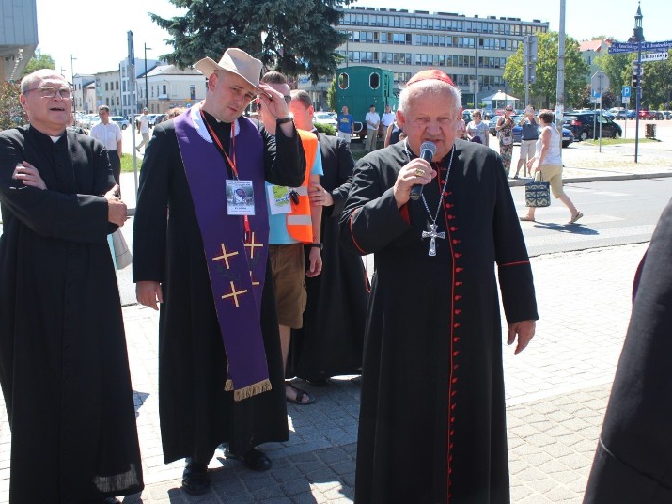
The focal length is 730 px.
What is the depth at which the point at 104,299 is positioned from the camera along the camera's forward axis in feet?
11.7

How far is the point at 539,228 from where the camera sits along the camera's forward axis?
12366 mm

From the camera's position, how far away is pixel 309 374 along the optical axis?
5.19 m

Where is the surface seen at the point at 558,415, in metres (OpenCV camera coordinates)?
(1.45, 1.06, 4.73)

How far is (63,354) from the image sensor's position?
11.5ft

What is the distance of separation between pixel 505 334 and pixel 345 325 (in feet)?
5.99

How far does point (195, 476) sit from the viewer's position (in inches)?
151

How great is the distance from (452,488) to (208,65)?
239 cm

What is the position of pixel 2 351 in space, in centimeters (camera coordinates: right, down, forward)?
(-159, 47, 355)

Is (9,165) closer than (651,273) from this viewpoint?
No

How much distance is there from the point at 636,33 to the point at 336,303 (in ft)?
84.7

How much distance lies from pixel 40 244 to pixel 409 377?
6.04ft

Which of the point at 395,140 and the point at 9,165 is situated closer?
the point at 9,165

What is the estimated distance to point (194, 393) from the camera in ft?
12.6

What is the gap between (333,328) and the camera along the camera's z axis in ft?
16.9

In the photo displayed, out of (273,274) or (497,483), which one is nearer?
(497,483)

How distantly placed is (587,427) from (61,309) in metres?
3.15

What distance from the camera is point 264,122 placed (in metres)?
4.47

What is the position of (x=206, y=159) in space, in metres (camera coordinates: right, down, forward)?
(-0.67, -0.48, 3.80)

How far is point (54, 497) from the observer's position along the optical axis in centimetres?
354

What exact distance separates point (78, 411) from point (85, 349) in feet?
0.98

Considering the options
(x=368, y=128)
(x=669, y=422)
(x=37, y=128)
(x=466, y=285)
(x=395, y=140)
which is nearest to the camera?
(x=669, y=422)

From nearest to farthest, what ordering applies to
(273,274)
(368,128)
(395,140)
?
1. (273,274)
2. (395,140)
3. (368,128)
